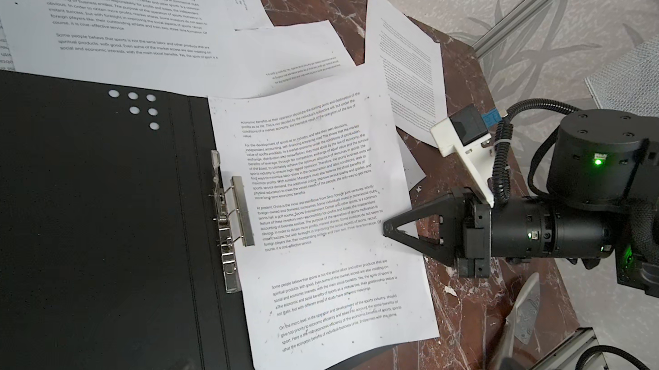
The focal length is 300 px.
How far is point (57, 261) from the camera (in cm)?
22.6
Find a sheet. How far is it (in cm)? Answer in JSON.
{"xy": [337, 299], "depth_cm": 34.5}
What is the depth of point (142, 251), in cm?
25.8
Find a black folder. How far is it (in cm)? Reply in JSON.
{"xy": [70, 280], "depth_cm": 22.6}
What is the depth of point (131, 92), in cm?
29.4
